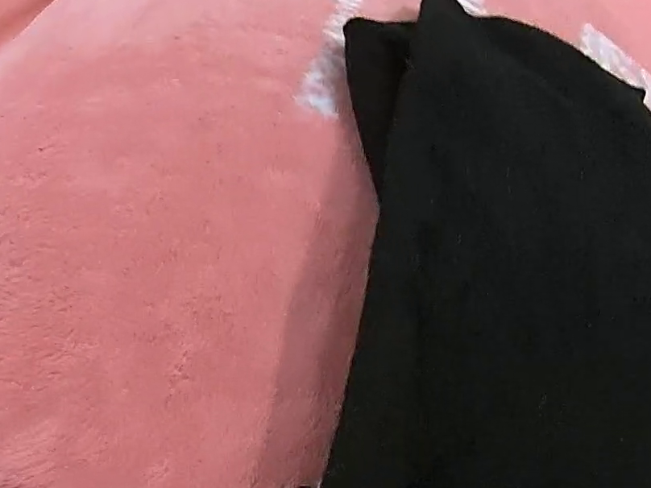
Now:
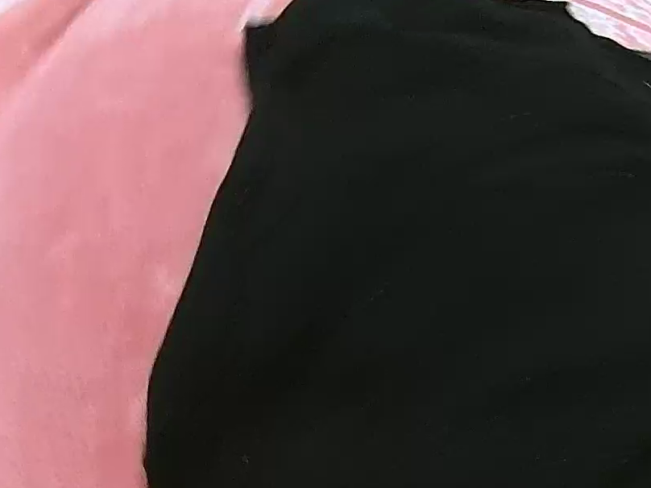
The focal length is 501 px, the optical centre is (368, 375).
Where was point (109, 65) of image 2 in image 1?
[93, 107]
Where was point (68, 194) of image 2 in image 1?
[23, 336]
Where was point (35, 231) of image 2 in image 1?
out of view
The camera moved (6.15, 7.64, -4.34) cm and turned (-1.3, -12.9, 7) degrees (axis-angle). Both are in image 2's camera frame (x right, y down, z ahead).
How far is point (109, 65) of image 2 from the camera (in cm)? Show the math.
Match in image 1: (93, 107)
Lens distortion: too large to triangulate
Depth: about 20.4 cm
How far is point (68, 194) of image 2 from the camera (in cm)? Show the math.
Match in image 1: (23, 336)
Lens distortion: too large to triangulate
Depth: about 18.1 cm
